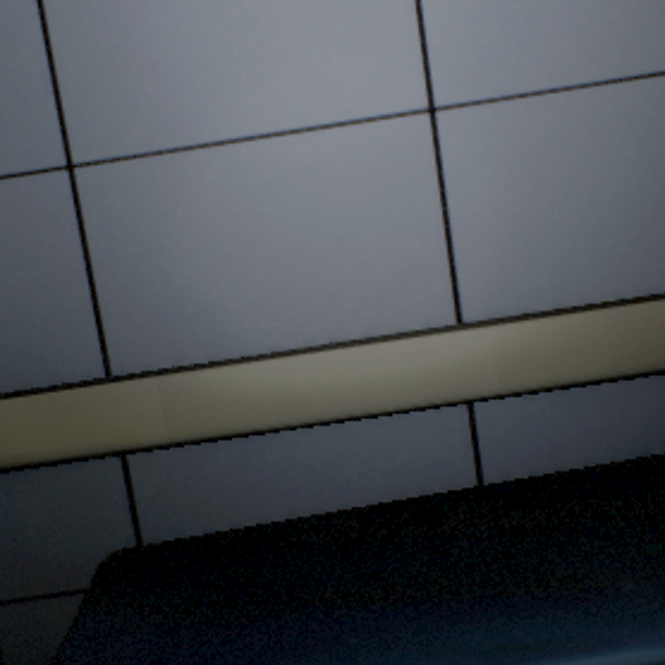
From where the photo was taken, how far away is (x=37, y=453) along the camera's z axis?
1.69 metres

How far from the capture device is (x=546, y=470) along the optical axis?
1.80 meters

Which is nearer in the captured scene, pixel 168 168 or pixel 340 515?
pixel 340 515

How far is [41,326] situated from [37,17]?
0.67 m

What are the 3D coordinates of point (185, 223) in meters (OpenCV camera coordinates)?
(-0.34, -0.24, 1.73)

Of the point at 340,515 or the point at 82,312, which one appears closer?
the point at 340,515

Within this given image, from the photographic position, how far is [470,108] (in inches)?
68.6

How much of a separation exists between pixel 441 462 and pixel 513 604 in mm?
755

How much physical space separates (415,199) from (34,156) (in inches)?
33.7

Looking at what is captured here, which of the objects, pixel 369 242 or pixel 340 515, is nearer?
pixel 340 515

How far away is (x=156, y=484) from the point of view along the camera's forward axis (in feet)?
5.77

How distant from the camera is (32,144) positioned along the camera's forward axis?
5.58 ft

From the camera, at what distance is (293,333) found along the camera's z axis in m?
1.75

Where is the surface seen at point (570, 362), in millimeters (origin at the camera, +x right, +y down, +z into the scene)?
(526, 73, 1732)

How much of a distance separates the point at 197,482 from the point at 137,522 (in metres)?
0.17

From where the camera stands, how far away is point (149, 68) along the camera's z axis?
170 centimetres

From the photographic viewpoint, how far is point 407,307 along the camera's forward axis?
1762 millimetres

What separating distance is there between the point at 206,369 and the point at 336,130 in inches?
23.8

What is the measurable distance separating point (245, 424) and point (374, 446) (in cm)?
31

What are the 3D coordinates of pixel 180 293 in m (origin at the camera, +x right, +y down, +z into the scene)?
(-0.35, -0.08, 1.74)

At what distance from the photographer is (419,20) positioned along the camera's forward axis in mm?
1726
